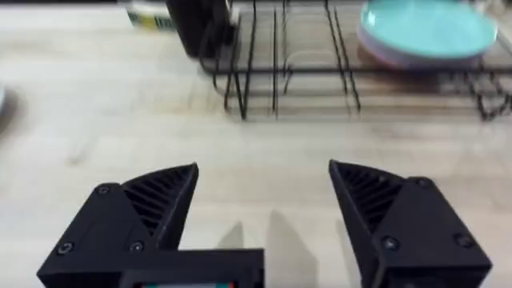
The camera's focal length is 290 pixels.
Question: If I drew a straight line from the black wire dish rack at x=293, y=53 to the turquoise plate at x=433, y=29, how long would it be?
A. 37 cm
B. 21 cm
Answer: B

